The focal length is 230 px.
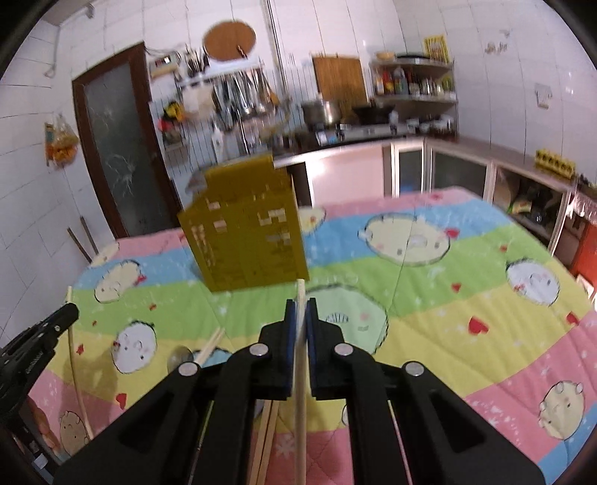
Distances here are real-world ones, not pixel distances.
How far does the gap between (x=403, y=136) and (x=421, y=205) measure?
119.7cm

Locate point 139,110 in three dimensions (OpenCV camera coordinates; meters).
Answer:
(-1.088, -0.918, 1.080)

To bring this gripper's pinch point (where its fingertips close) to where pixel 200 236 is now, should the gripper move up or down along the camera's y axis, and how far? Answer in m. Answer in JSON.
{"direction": "up", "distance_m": 0.047}

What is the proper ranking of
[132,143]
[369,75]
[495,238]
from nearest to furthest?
[495,238] → [132,143] → [369,75]

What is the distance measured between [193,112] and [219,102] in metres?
0.215

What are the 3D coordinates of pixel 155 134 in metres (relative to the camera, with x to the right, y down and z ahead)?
(-0.979, -0.752, 1.210)

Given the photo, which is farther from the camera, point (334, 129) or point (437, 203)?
point (334, 129)

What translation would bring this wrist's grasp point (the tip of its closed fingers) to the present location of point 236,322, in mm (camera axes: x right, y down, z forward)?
(-80, 60, 139)

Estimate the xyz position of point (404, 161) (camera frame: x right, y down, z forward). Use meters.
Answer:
(0.692, -0.549, 1.338)

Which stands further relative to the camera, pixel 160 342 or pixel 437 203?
pixel 437 203

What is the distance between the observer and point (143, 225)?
1471 mm

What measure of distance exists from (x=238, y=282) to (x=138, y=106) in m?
1.604

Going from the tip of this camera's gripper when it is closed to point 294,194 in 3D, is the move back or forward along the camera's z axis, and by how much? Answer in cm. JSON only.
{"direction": "forward", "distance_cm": 13.3}

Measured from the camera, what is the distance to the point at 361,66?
4.724ft

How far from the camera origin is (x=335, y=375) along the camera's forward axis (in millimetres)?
66

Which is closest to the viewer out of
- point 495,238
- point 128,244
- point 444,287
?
point 444,287

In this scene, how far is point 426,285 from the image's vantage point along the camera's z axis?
255 mm

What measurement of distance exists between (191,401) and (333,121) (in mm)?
1435

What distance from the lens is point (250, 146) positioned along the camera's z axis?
57.28 inches

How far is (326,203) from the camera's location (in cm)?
132.3

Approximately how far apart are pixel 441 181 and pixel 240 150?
4.623 ft

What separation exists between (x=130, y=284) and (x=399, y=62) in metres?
2.135

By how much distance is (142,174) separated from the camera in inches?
51.47

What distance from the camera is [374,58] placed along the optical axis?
143.3 cm

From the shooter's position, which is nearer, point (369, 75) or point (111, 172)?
point (111, 172)

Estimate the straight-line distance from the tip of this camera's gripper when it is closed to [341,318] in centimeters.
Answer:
13.5

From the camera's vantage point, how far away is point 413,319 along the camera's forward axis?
223 mm
